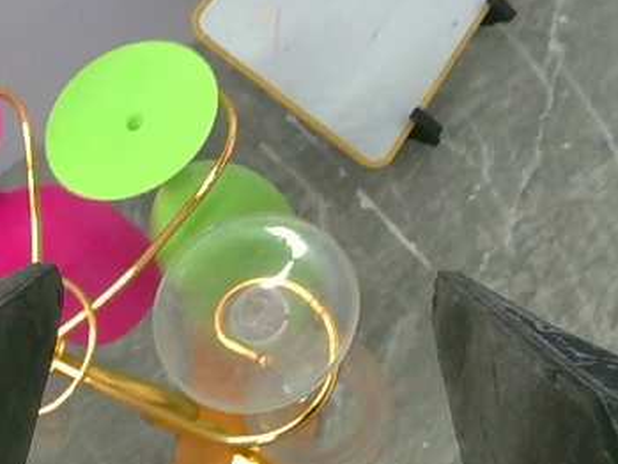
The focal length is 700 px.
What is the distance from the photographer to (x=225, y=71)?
72.5 cm

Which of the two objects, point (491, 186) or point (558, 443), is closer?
point (558, 443)

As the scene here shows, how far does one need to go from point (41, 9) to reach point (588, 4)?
517mm

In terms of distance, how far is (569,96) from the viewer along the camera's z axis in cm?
63.1

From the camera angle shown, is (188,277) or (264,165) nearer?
(188,277)

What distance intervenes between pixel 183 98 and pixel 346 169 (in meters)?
0.382

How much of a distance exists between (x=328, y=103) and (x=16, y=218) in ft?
1.056

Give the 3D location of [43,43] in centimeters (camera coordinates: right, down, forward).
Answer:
(-25.7, -18.2, 64.3)

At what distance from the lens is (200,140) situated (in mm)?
257

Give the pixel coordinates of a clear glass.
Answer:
(298, 282)

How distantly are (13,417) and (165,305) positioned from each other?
0.109m

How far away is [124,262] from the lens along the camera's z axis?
39.2cm

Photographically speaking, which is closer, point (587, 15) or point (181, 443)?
point (181, 443)

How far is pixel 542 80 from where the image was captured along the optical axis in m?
0.644

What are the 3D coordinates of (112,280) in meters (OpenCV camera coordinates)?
(-0.111, 0.027, 0.384)

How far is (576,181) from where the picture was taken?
59.5cm

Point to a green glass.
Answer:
(133, 117)

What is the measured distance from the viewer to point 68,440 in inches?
22.94

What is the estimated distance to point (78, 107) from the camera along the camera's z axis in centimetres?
28.0
